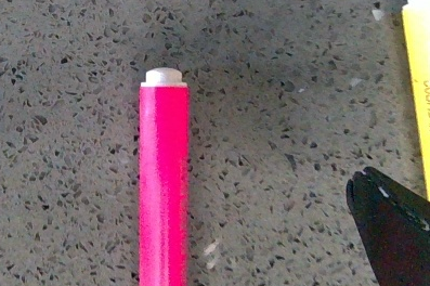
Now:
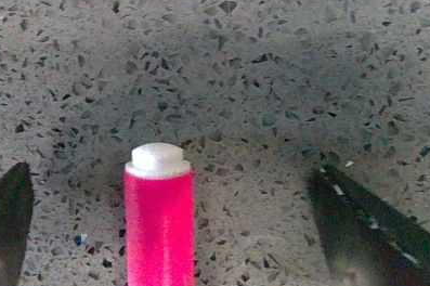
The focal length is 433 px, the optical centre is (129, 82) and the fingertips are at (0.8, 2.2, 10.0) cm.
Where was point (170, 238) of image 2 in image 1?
[170, 132]
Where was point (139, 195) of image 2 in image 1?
[149, 100]
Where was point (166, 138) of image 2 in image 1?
[170, 68]
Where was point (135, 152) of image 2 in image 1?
[148, 73]
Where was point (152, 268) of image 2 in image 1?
[156, 157]
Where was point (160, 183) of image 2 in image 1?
[165, 92]
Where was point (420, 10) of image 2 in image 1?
out of view
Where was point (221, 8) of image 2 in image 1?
out of view
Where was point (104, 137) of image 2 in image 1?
[125, 67]
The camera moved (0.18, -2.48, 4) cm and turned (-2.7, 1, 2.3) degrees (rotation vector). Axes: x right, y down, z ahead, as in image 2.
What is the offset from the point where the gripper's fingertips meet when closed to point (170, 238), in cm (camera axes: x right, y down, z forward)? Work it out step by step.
Same point in image 1: (170, 132)
Lens distortion: small
Without the rotation = (170, 132) rotated by (2.7, -1, -2.3) degrees = (164, 110)
Disparity in y = 110 - 238 = -128 px
Pixels from centre = 110 - 82 = 28 px
Depth = (focal length * move down - pixels from centre * move ahead) / disparity = (433 * (-2.48) - 28 * 4) / (-128) = (-1073.84 - 112) / (-128) = -1185.84 / (-128) = 9.3 cm
Right of the camera = (x - centre x) * depth / focal length = (170 - 129) * 9.3 / 433 = 0.9 cm
Down from the camera = (y - centre y) * depth / focal length = (238 - 82) * 9.3 / 433 = 3.4 cm
Offset = (right, down, depth) - fingertips = (0.9, 3.4, 9.3) - (0.8, 2.2, 10.0) = (0.1, 1.2, -0.7) cm
Between the fingers? yes
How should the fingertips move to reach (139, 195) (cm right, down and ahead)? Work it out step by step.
Same point in image 1: (149, 100)
Lens distortion: small
Without the rotation = (149, 100) rotated by (2.7, -1, -2.3) degrees = (142, 79)
Disparity in y = 79 - 195 = -116 px
Pixels from centre = 79 - 82 = -3 px
Depth = (focal length * move down - pixels from centre * move ahead) / disparity = (433 * (-2.48) - (-3) * 4) / (-116) = (-1073.84 - (-12)) / (-116) = -1061.84 / (-116) = 9.2 cm
Right of the camera = (x - centre x) * depth / focal length = (139 - 129) * 9.2 / 433 = 0.2 cm
Down from the camera = (y - centre y) * depth / focal length = (195 - 82) * 9.2 / 433 = 2.4 cm
Offset = (right, down, depth) - fingertips = (0.2, 2.4, 9.2) - (0.8, 2.2, 10.0) = (-0.6, 0.2, -0.8) cm
Between the fingers? yes
